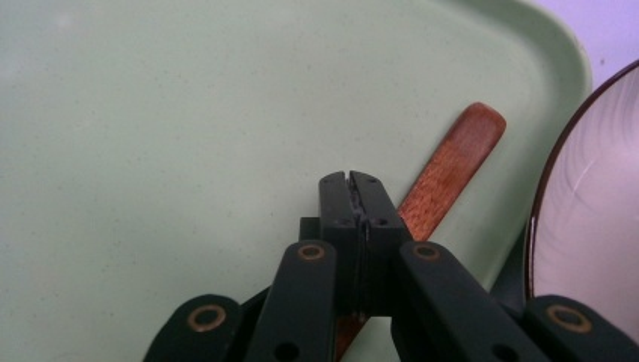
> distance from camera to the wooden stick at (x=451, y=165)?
11.5 cm
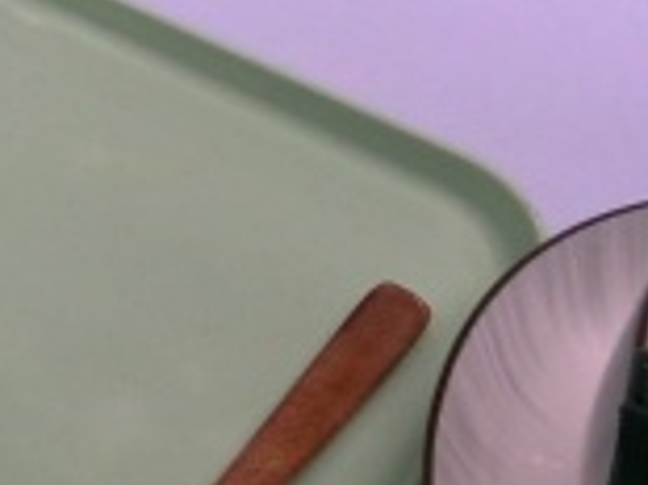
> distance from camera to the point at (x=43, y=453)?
19.0 cm
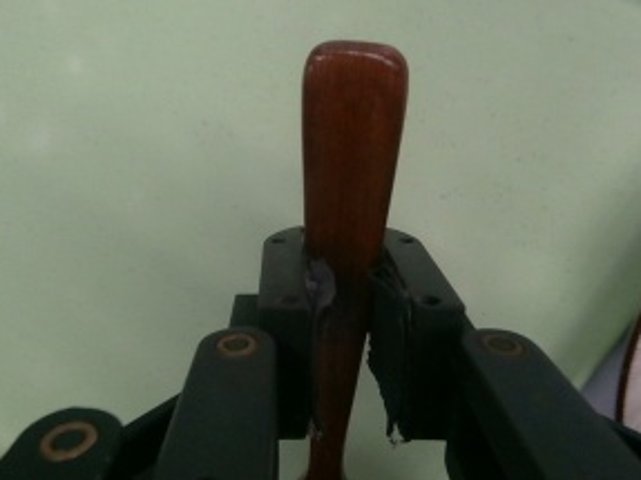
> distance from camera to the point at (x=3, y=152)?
19.0 cm
